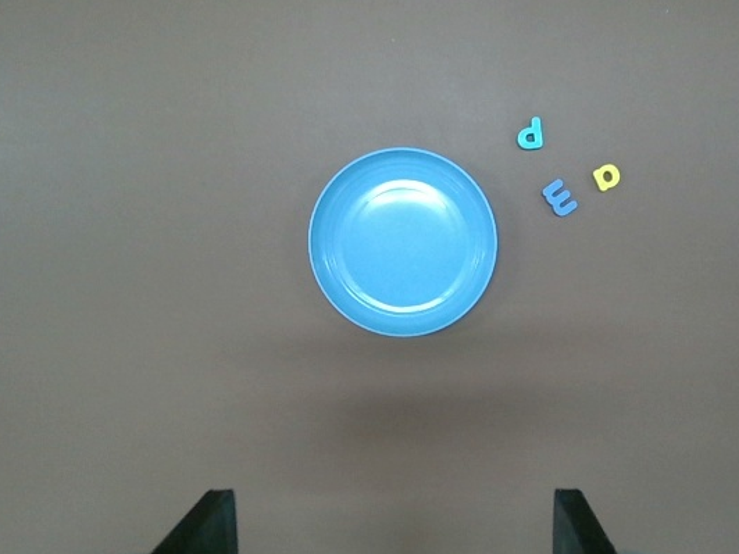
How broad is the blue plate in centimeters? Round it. 20
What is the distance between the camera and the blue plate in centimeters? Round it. 58
